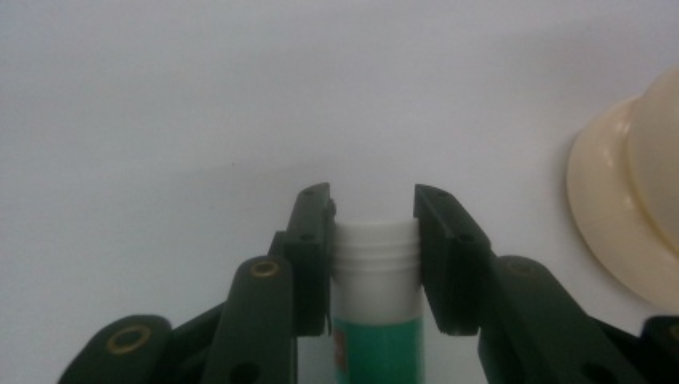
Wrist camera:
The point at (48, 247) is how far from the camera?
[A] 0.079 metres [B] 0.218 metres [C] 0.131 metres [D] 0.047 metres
[C] 0.131 metres
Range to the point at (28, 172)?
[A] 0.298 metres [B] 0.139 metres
[B] 0.139 metres
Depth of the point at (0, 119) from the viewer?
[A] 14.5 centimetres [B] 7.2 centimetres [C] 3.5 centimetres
[A] 14.5 centimetres
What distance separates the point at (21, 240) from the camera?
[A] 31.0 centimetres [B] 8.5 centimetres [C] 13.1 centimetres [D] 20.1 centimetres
[C] 13.1 centimetres
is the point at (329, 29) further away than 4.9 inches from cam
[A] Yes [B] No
[A] Yes
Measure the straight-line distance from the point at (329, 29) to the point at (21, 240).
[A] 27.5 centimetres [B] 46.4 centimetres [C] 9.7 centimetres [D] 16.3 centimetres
[D] 16.3 centimetres
